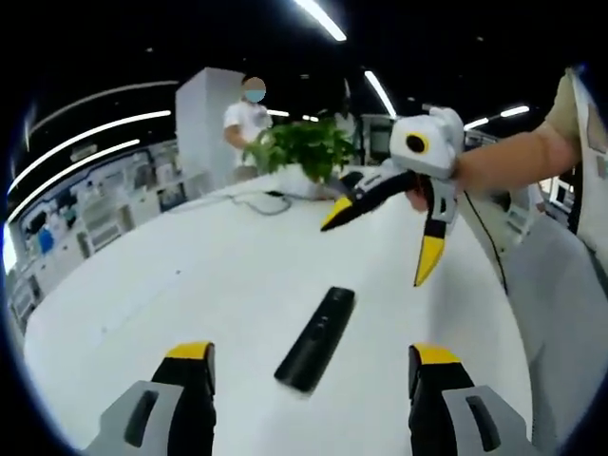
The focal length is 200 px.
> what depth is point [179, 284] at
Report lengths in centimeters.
29.9 centimeters
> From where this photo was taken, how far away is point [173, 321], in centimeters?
22.4 centimeters
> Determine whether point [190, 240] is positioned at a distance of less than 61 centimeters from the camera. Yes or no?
yes
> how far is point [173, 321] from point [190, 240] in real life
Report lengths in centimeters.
28.8 centimeters
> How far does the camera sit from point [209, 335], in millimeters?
210 millimeters
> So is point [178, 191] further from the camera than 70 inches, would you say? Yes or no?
yes
